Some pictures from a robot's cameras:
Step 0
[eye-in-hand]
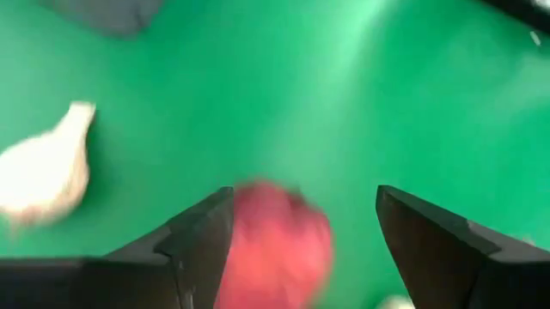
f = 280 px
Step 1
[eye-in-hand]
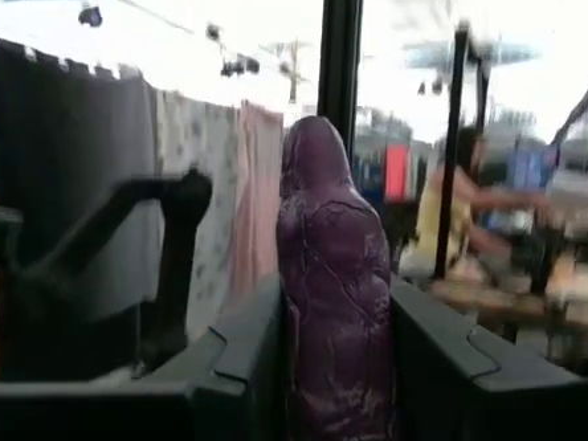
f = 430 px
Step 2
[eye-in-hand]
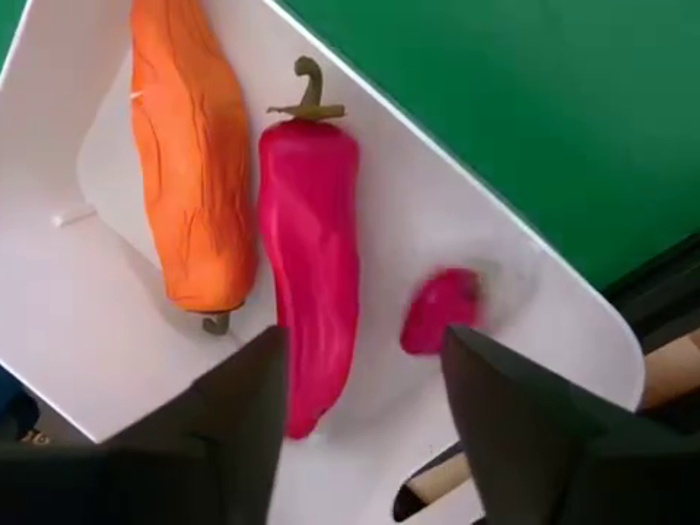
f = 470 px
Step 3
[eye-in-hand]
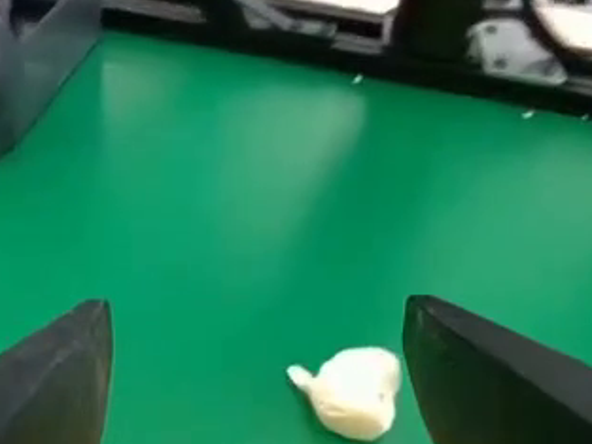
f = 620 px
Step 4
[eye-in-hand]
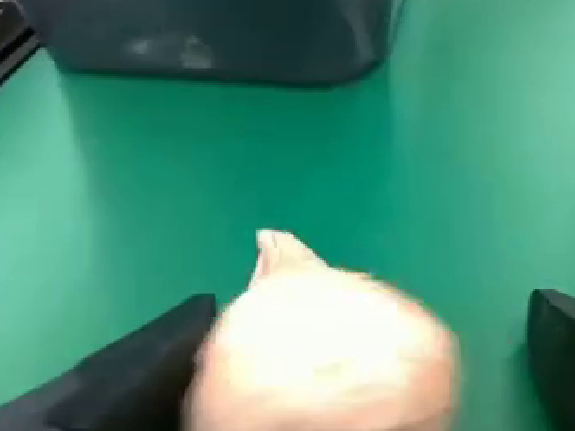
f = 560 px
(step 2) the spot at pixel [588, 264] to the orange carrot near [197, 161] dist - 6.7 inches
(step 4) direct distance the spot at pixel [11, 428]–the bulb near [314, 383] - 1.4 inches
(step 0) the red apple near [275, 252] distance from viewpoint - 4.7 inches
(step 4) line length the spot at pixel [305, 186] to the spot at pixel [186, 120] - 2.0 inches
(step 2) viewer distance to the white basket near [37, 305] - 6.9 inches
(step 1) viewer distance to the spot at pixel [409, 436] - 3.2 inches
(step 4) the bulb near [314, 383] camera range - 3.0 inches
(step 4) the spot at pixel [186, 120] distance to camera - 7.1 inches
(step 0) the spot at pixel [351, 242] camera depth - 7.6 inches
